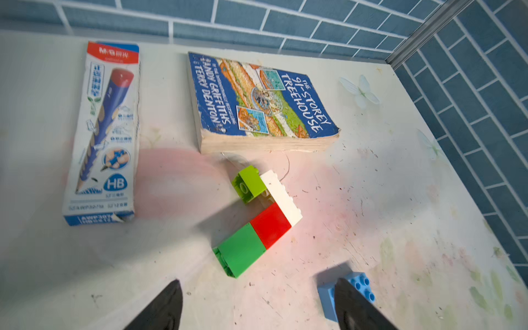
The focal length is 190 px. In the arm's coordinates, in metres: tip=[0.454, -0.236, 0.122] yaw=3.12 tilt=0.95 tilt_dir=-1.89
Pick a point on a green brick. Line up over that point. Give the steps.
Green brick: at (242, 248)
Where the gripper would land: (216, 273)
Error right in the picture ~ 0.018 m
Error up in the picture ~ 0.021 m
Picture right, in the arm's axes = (cos(yaw), sin(yaw)) = (cos(3.12), sin(3.12)) = (-1.000, 0.022)
Picture up, in the arm's axes = (-sin(yaw), cos(yaw)) = (-0.022, -1.000)
Move = error right * picture right + error up * picture up = 0.018 * (-1.000, 0.022) + 0.021 * (-0.022, -1.000) = (-0.018, -0.021) m
New position = tip + move = (0.454, -0.236) + (-0.018, -0.021) = (0.436, -0.257) m
Distance to move = sqrt((-0.018)**2 + (-0.021)**2) = 0.028 m
Lined up before the move (within 0.02 m)? 0.028 >= 0.02, so no
